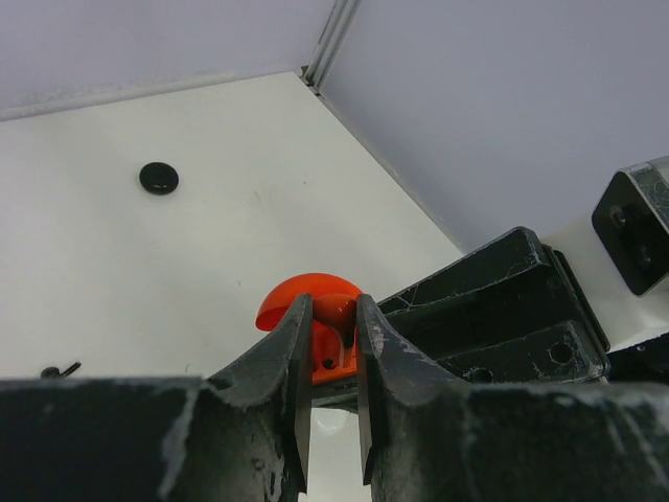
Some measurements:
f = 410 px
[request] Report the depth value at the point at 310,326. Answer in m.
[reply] The point at 310,326 sits about 0.109 m away.
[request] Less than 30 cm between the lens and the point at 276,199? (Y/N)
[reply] N
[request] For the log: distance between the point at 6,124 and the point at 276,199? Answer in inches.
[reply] Roughly 13.7 in.
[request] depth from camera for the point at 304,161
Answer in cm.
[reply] Close to 70.0 cm.
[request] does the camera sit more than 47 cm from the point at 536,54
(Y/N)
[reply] Y
